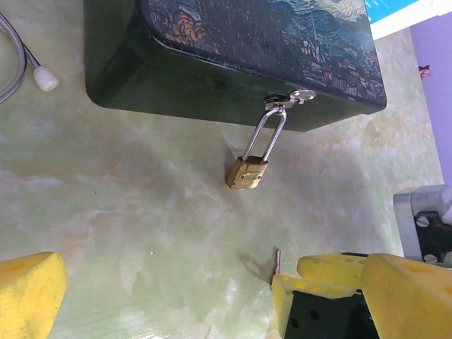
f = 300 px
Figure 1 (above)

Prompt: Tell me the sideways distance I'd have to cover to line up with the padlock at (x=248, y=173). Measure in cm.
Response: Right: 3 cm

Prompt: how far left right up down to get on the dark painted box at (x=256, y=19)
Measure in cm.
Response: Right: 2 cm / up: 6 cm

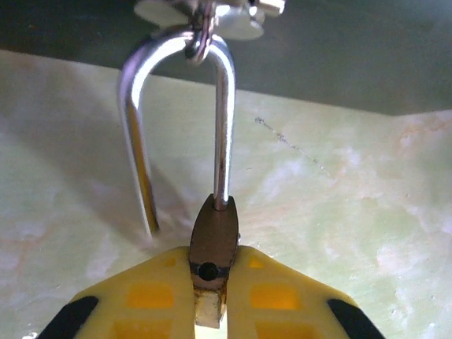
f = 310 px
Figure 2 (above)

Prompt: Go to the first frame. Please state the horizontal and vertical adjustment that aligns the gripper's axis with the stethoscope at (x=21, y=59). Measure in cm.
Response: Left: 11 cm / up: 4 cm

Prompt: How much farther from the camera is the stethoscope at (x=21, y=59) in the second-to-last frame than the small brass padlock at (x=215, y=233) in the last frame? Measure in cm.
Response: 8 cm

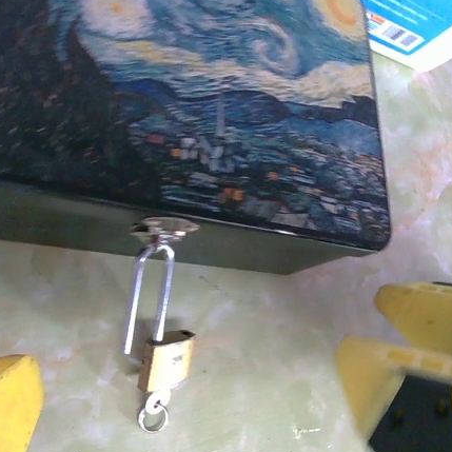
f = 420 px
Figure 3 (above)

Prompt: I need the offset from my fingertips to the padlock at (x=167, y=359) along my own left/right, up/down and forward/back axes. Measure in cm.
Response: Left: 4 cm / down: 9 cm / forward: 8 cm

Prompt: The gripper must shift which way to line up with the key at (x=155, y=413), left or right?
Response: Left

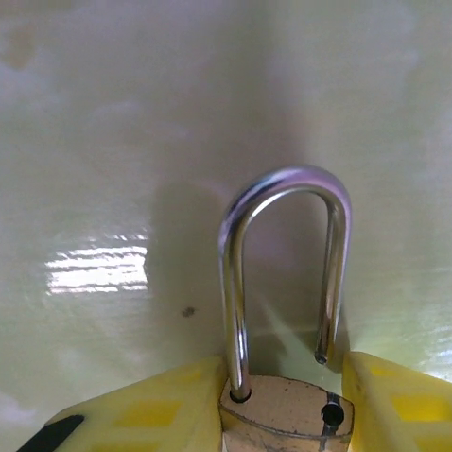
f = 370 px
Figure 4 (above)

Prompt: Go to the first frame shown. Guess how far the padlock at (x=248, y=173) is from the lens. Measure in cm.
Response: Approx. 24 cm

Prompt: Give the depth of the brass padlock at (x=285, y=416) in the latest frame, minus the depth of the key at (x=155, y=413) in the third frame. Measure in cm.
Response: -14 cm

